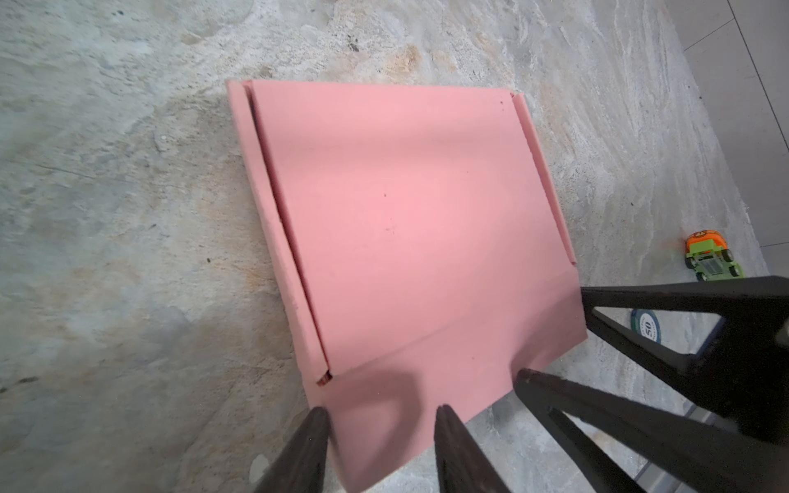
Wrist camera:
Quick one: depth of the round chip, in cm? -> That's 25 centimeters.
